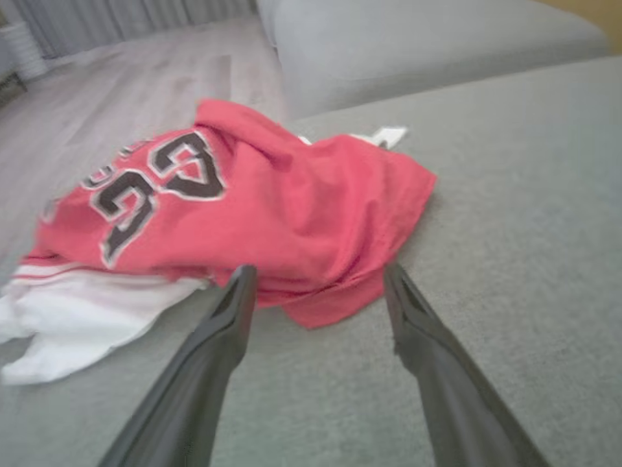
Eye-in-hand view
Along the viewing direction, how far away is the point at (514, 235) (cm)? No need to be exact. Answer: approx. 17cm
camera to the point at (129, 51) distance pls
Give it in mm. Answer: approx. 2542mm
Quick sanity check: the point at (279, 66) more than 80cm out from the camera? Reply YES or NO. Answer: YES
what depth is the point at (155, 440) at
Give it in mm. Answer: approx. 52mm
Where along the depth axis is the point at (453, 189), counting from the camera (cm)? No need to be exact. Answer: approx. 21cm
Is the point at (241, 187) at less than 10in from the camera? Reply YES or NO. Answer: YES
